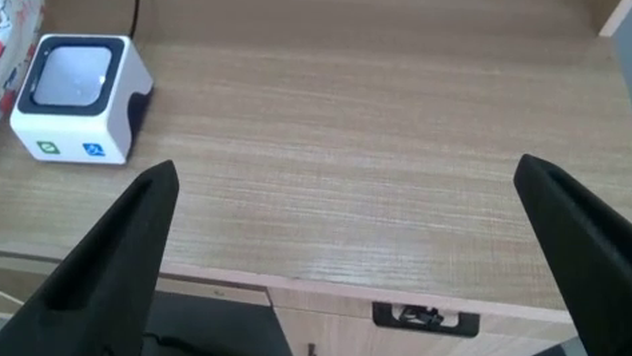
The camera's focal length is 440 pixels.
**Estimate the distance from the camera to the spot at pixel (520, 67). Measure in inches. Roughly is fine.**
The spot at pixel (520, 67) sits about 20 inches away.

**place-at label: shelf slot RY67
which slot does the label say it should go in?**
it should go in shelf slot RY67.

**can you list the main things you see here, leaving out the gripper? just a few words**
white boxy device, wooden counter, black cable, drawers

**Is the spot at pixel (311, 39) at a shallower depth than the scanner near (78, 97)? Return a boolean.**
false

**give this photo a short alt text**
robot gripper over a wooden counter

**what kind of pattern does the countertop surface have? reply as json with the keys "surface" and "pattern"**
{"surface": "countertop", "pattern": "wood grain"}

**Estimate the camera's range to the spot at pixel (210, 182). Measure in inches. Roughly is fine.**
It's roughly 16 inches from the lens.

